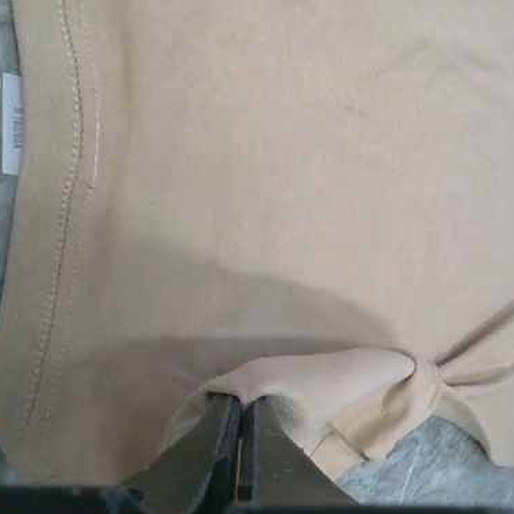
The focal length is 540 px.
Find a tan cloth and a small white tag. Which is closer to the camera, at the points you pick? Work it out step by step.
Tan cloth: at (260, 177), depth ≈ 24.2 cm
Small white tag: at (13, 110), depth ≈ 16.8 cm
Comparison: 16.8 < 24.2
Answer: small white tag
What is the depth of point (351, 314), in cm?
30.6
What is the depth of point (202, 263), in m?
0.229
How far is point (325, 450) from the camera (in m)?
0.306
